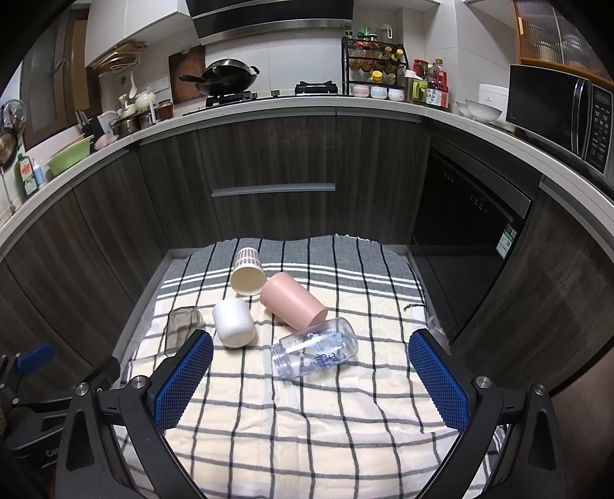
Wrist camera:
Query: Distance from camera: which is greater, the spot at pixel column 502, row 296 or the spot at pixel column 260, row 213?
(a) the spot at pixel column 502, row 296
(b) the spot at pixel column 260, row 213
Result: b
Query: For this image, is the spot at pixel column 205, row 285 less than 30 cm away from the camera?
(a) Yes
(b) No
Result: b
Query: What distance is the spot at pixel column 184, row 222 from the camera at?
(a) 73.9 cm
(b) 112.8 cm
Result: b
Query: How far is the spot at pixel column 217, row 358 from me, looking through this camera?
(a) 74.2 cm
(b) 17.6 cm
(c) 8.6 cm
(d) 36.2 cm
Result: d
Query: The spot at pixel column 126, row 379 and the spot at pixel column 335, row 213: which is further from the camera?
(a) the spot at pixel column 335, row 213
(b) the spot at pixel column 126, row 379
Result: a
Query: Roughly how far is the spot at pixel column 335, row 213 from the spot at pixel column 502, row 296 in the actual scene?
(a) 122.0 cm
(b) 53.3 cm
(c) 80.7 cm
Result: c
